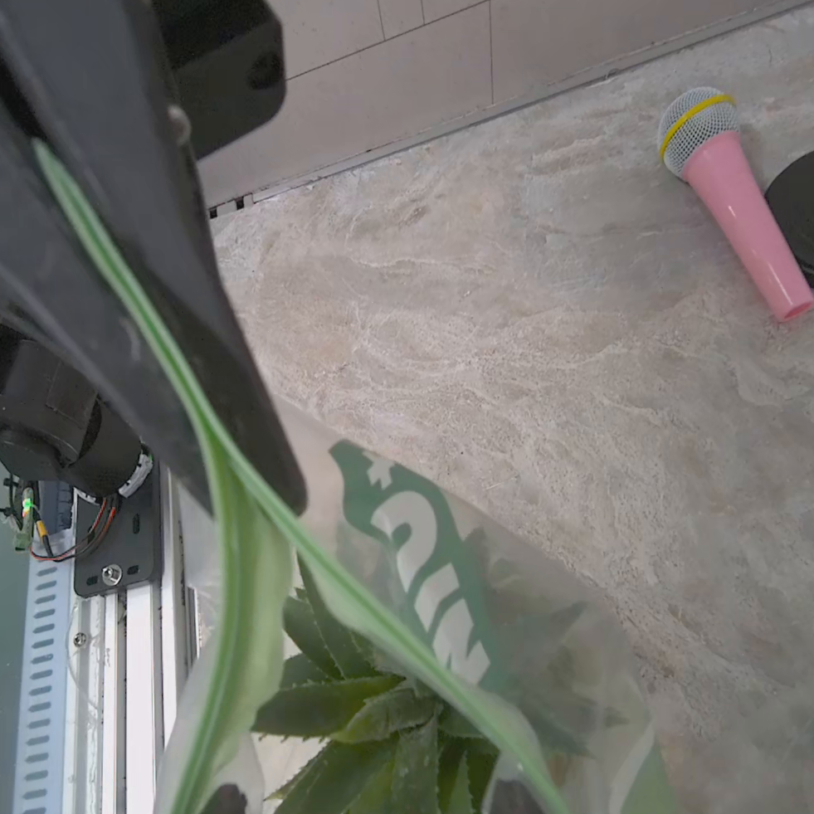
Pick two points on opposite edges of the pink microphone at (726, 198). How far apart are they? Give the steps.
True size ≈ 16.8 cm
Endpoints: (683, 94), (774, 314)
Size in the image = √((774 - 683)² + (314 - 94)²) = 238 px
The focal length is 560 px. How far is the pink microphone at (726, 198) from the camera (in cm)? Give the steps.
Depth = focal length · true size / size in the image = 560 · 16.8 / 238 = 39.5 cm
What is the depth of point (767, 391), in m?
0.38
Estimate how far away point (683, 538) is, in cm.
35.6
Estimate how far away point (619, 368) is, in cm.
40.5
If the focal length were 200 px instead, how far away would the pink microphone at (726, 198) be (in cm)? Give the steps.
Depth = focal length · true size / size in the image = 200 · 16.8 / 238 = 14.1 cm
